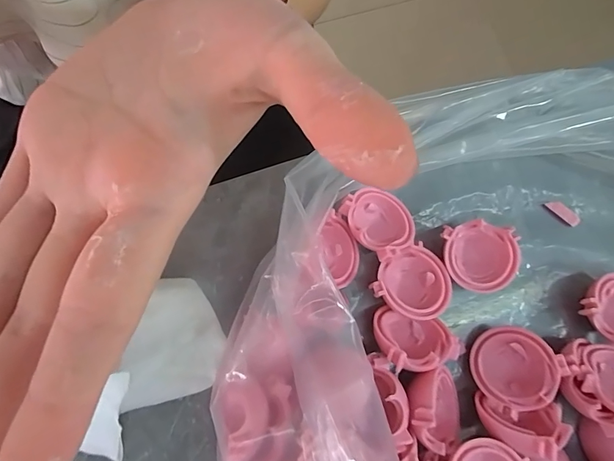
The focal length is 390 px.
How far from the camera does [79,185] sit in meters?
0.10

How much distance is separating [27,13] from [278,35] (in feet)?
0.56

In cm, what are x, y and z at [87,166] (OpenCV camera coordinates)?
(-5.8, -1.7, 10.0)

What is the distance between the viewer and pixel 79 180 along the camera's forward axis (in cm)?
10.1

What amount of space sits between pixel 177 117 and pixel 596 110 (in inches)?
7.04

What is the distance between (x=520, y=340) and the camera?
0.17 m

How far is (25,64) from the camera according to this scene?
0.871 ft

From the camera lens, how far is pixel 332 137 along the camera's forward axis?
89 millimetres

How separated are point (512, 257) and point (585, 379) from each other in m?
0.05

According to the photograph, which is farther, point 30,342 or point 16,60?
point 16,60

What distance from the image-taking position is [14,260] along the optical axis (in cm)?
10.4

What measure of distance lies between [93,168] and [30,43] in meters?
0.22

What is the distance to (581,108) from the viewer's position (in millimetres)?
178

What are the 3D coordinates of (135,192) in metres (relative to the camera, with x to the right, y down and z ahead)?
(-0.043, -0.010, 0.094)

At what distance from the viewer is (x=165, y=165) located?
0.10 meters

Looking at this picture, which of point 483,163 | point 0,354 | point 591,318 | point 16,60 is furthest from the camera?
point 16,60

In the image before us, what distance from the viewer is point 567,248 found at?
0.610 feet

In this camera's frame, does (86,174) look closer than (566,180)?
Yes

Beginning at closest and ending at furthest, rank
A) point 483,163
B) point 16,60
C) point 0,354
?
1. point 0,354
2. point 483,163
3. point 16,60

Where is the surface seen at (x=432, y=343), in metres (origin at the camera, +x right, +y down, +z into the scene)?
(0.049, 0.043, 0.165)

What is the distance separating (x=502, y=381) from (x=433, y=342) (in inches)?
1.29

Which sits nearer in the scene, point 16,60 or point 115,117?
point 115,117

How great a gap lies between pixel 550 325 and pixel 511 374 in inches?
1.19
